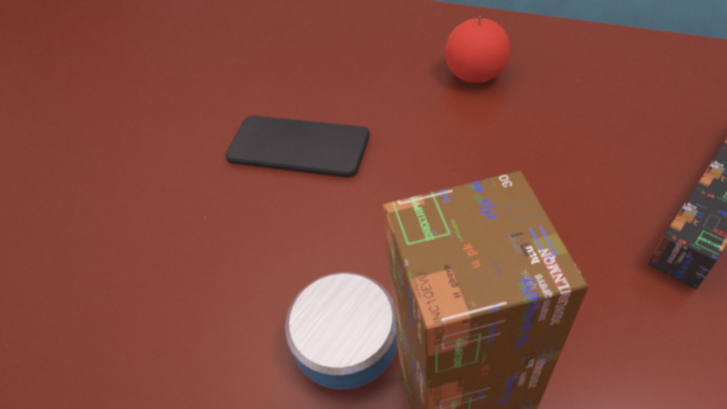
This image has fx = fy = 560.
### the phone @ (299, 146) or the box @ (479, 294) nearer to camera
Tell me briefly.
The box is nearer the lens.

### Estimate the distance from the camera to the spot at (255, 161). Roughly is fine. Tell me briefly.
It's about 22 inches away.

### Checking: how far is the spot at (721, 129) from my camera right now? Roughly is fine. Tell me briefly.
21 inches from the camera.

